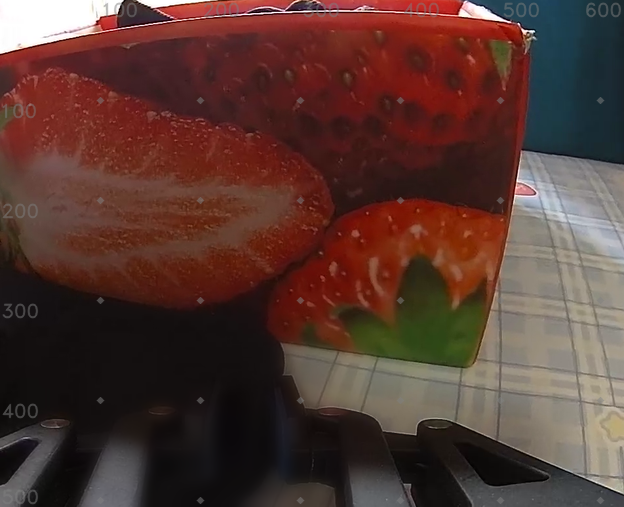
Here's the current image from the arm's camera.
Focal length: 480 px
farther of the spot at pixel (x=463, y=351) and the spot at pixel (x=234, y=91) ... the spot at pixel (x=463, y=351)
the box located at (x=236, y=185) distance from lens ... 16.8 centimeters
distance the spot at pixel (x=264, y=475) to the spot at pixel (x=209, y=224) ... 9.3 centimeters
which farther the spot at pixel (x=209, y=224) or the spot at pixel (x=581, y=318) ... the spot at pixel (x=581, y=318)
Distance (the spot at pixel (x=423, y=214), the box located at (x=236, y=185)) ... 6.4 centimeters
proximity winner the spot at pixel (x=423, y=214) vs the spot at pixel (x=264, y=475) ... the spot at pixel (x=264, y=475)
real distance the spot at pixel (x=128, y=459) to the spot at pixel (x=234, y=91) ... 11.6 centimeters
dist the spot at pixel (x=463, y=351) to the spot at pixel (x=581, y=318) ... 7.8 centimeters
